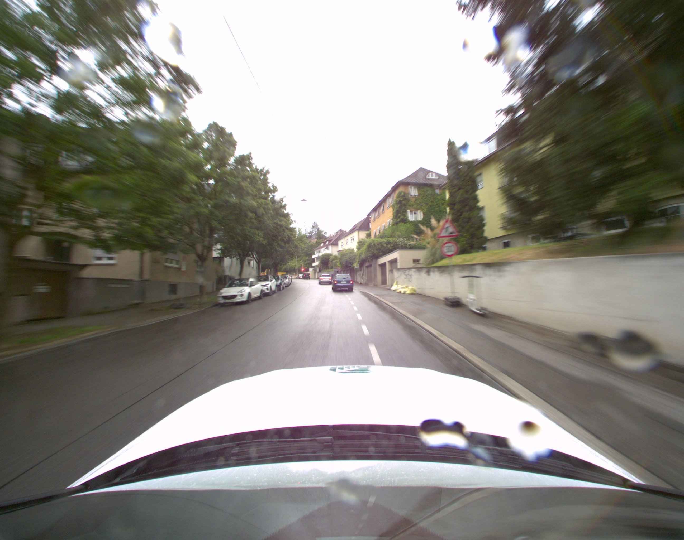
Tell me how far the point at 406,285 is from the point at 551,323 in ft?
36.9

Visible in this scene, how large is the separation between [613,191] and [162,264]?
2077 centimetres

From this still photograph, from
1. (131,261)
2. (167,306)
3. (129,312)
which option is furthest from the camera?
(131,261)

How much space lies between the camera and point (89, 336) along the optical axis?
7628mm

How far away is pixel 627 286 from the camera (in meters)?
3.99

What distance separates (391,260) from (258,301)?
1337cm

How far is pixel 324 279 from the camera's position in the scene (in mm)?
35429

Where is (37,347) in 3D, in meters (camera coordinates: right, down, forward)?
(-7.60, 1.92, 6.29)

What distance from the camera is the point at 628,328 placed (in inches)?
158

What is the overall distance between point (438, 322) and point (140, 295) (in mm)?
16694

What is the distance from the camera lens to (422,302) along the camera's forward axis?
35.0 ft

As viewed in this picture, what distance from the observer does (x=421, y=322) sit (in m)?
6.95

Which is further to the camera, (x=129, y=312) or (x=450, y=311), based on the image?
(x=129, y=312)

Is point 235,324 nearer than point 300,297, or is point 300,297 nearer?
point 235,324

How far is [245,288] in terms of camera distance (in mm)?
14615

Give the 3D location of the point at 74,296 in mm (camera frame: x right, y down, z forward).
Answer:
(-12458, 1249, 11715)

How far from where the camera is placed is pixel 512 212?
6.82 meters

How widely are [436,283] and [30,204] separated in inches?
549

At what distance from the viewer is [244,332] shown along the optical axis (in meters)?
6.58

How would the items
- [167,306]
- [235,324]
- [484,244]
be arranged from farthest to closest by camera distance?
[484,244] → [167,306] → [235,324]

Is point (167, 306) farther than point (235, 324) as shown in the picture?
Yes

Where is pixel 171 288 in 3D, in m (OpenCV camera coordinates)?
(-12.50, 1.40, 18.29)

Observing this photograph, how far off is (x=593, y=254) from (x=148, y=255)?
19.8m
